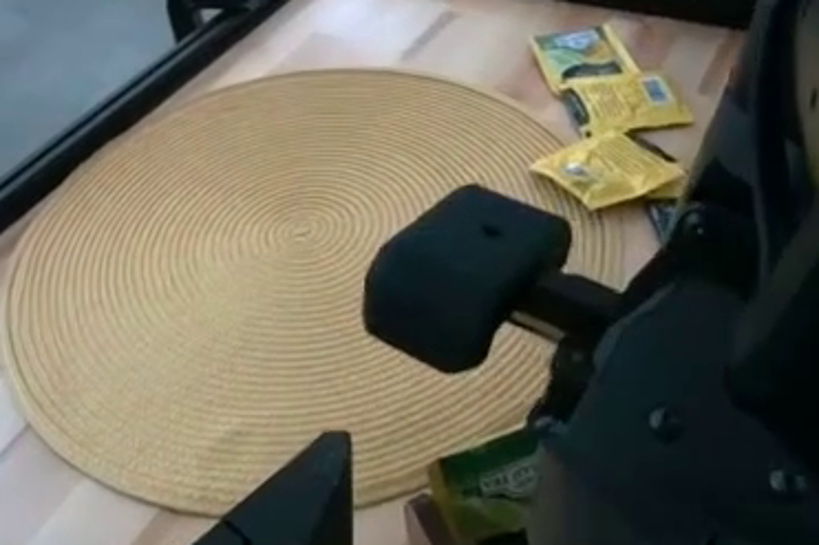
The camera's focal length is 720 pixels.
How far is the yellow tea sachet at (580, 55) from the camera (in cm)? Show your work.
Actual span ≈ 6.7 cm
Endpoints: (540, 67), (623, 44)
Span in the image = √((623 - 540)² + (67 - 44)²) = 86 px
Depth = focal length · actual span / span in the image = 720 · 6.7 / 86 = 56.1 cm
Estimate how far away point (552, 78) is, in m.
0.516
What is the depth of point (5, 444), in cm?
35.8
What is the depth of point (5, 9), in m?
2.699
